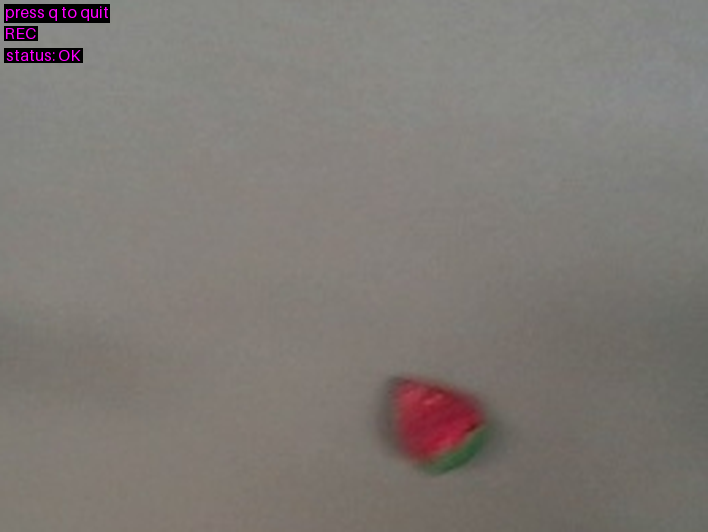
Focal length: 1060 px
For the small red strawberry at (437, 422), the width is 4 cm.
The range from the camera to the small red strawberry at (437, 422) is 40 cm.
